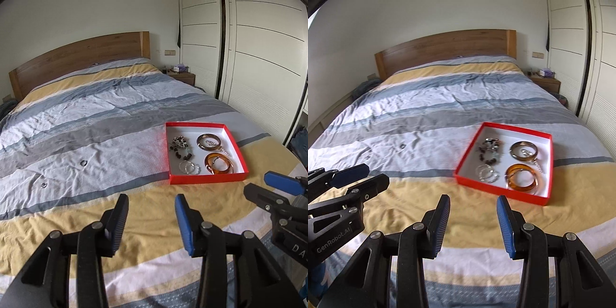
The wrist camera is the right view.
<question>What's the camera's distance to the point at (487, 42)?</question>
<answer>Its depth is about 137.1 centimetres.</answer>
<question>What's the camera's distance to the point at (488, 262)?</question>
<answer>Its depth is about 18.9 centimetres.</answer>
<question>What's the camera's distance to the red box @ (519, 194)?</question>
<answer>Its depth is about 25.8 centimetres.</answer>
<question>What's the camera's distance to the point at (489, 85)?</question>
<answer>Its depth is about 86.5 centimetres.</answer>
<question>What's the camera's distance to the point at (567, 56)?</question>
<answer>Its depth is about 102.0 centimetres.</answer>
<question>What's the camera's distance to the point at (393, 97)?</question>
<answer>Its depth is about 93.6 centimetres.</answer>
